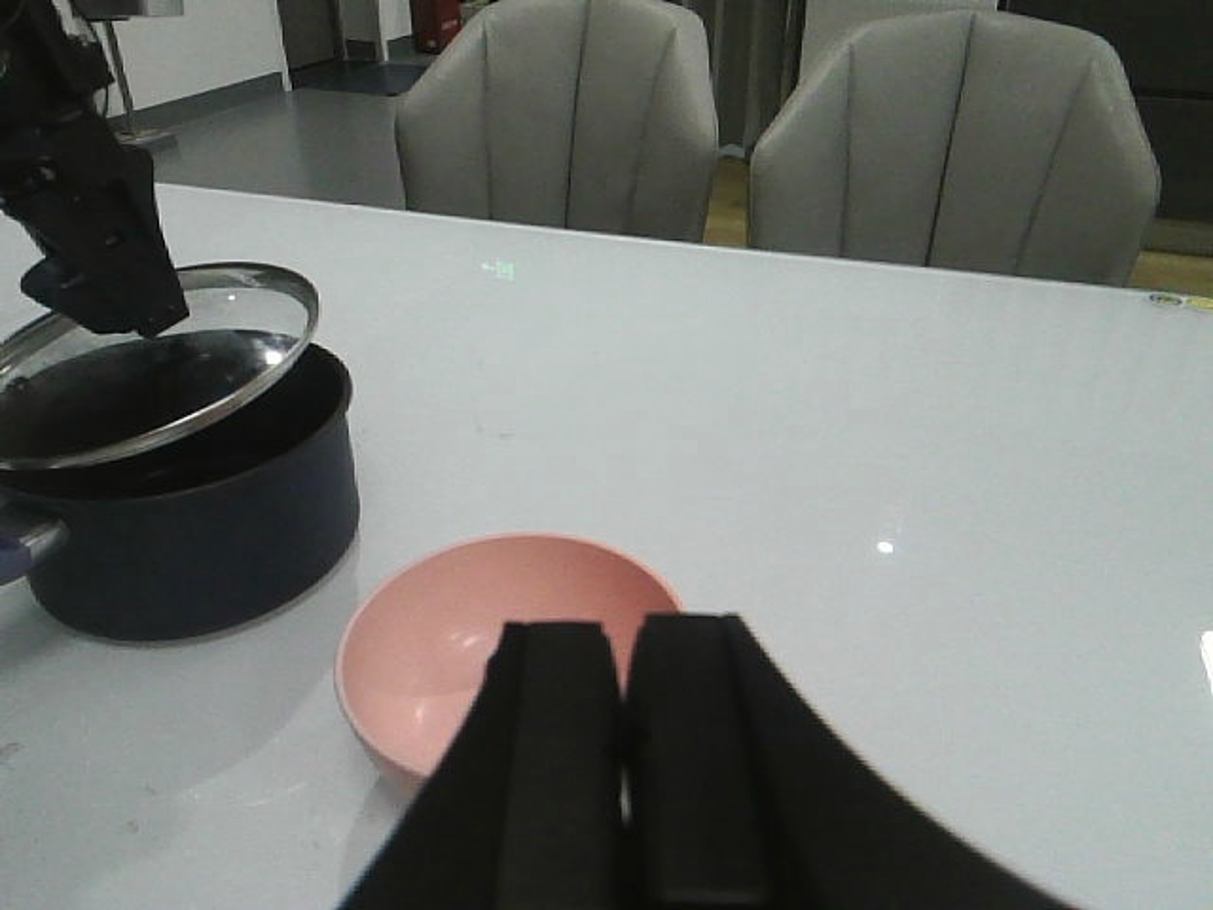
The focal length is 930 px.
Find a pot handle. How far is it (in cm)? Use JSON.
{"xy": [31, 535], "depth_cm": 37.7}
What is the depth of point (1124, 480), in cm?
55.7
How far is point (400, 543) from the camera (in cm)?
49.9
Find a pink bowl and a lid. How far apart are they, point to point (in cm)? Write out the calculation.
Pink bowl: pixel (419, 643), depth ≈ 38.6 cm
Lid: pixel (86, 399), depth ≈ 43.3 cm
Difference in the image plane ≈ 19.2 cm
Depth difference = 43.3 - 38.6 = 4.7 cm
Straight-line distance = √(difference in the image plane² + depth difference²) = √(19.2² + 4.7²) = 19.8 cm
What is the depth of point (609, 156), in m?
1.371
